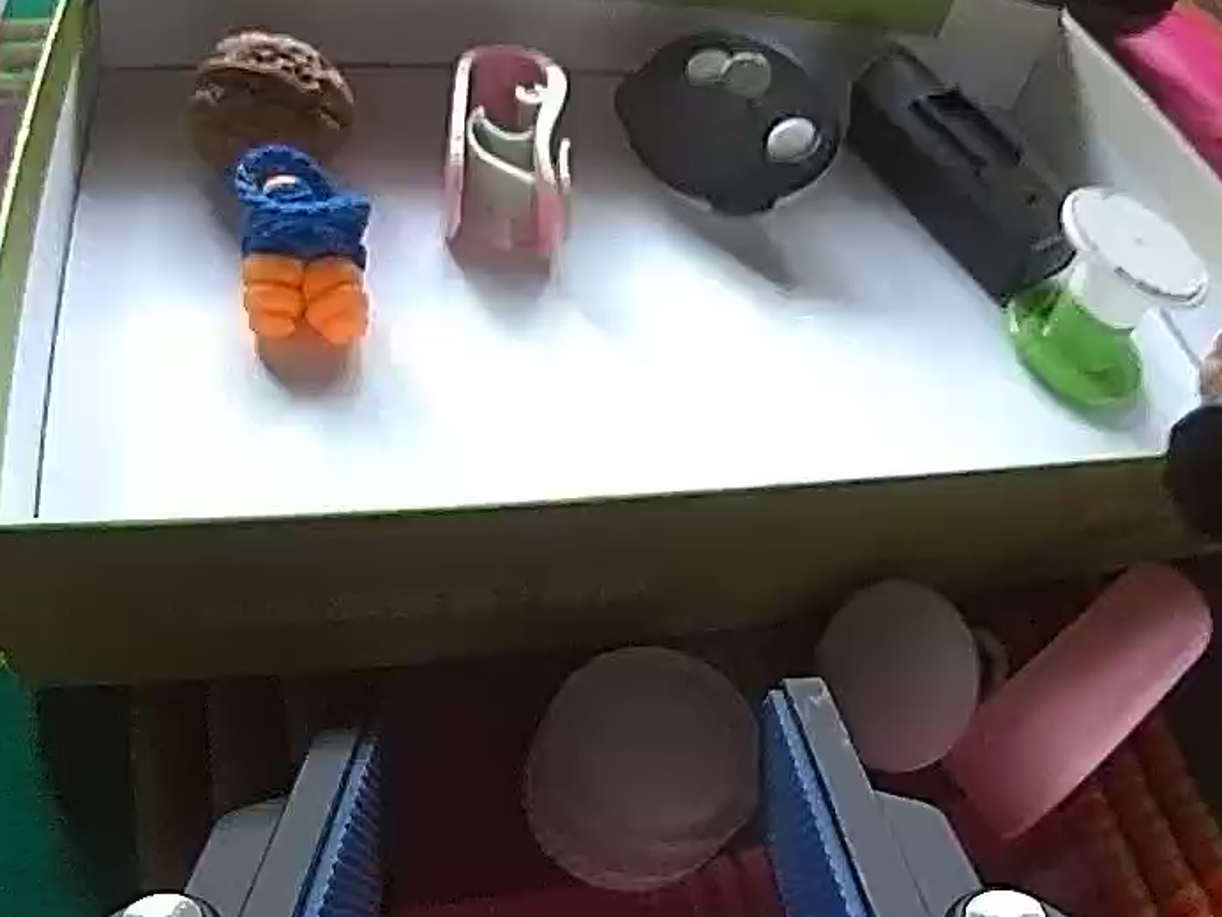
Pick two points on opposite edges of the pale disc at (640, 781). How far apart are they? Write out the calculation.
Real size: about 3.0 cm
Edge pixels: (640, 647), (640, 891)
Size in the image = 891 - 647 = 244 px
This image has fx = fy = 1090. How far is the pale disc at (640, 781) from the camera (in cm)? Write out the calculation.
Distance = focal length * real size / size in the image = 1090 * 3.0 / 244 = 13.4 cm
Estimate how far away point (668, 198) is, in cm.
21.8
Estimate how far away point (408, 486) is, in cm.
16.0
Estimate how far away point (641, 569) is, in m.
0.131
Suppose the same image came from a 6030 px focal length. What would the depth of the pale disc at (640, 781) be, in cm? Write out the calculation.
Distance = focal length * real size / size in the image = 6030 * 3.0 / 244 = 74.1 cm
